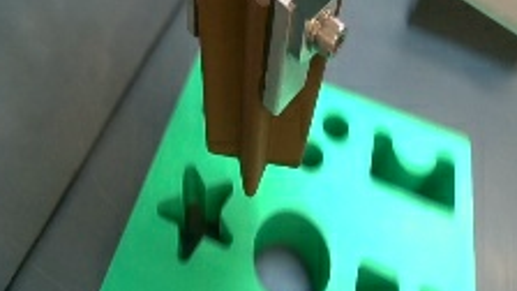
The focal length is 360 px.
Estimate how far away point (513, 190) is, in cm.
32.1
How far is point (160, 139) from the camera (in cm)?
33.8
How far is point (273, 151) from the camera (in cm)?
18.2
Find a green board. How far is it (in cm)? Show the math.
Position in the image: (377, 213)
Edges: (121, 241), (471, 241)
Size in pixels = 471 - 121 = 350 px
Actual size ≈ 24.2 cm
Depth = focal length × actual size / size in pixels = 360 × 24.2 / 350 = 24.9 cm
